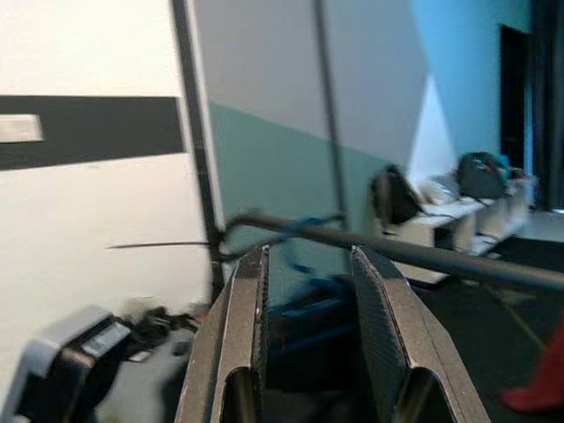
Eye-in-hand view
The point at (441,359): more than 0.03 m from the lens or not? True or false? true
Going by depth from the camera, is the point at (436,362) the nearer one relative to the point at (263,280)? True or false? true
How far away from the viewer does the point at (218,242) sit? 0.499 m
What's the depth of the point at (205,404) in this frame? 0.065 m
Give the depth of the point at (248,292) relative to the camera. 0.085 m
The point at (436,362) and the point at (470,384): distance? 0.007 m
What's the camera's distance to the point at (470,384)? 0.066 m
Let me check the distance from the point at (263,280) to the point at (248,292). 0.007 m
